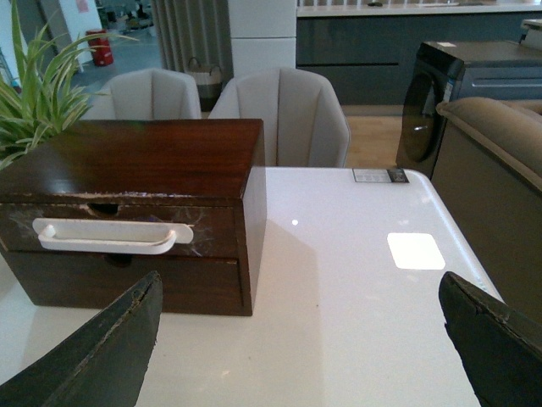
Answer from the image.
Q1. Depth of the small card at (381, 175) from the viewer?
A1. 87.9cm.

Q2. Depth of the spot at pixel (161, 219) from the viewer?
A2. 40.4cm.

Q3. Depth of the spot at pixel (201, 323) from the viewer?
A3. 49.8cm.

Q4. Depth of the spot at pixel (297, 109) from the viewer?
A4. 118.3cm.

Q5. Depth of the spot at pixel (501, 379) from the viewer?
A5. 7.7cm.

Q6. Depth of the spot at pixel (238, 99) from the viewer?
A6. 119.0cm.

